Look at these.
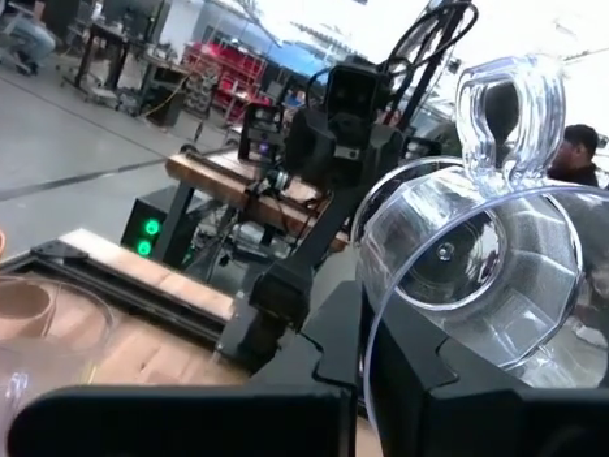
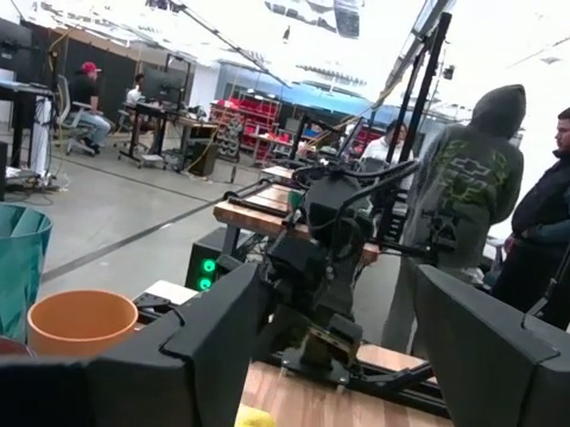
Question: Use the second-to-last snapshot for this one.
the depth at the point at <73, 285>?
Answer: 2.2 feet

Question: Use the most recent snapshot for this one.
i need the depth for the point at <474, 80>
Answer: 15.1 feet

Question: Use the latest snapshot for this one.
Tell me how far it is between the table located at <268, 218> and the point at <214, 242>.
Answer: 1.9 feet

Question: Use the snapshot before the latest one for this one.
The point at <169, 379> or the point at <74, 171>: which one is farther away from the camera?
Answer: the point at <74, 171>

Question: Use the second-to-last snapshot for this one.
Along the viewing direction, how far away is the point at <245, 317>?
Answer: 2.4 feet

